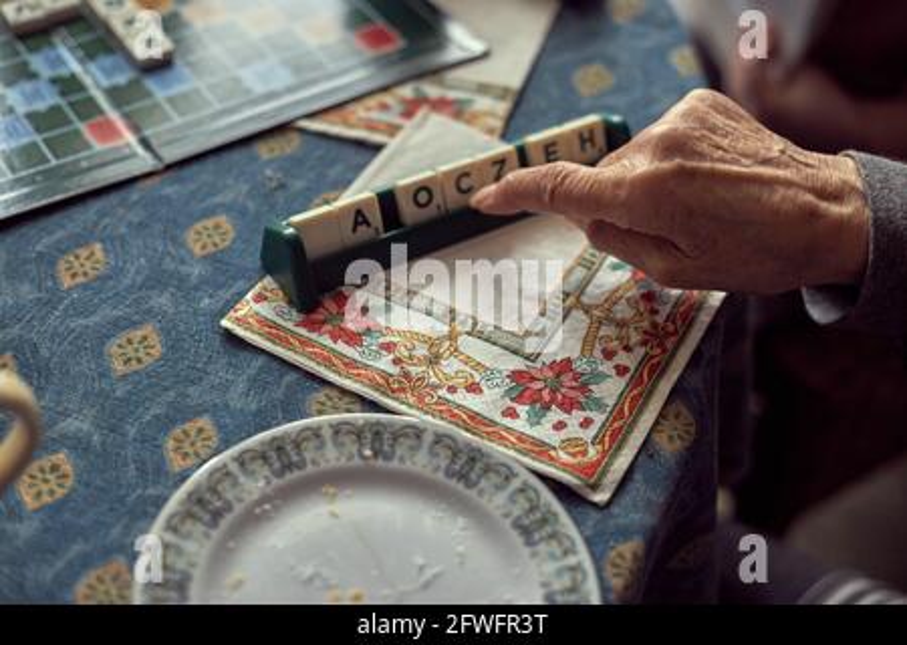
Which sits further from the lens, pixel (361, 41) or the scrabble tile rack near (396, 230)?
Pixel (361, 41).
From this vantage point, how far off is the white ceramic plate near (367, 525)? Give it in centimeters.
62.3 centimeters.
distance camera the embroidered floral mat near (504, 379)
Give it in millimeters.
670 millimeters.
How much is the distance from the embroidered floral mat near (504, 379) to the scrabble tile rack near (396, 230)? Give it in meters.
0.092 meters.
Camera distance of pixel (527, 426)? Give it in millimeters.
653 millimeters.
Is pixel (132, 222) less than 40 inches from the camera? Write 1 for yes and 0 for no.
1
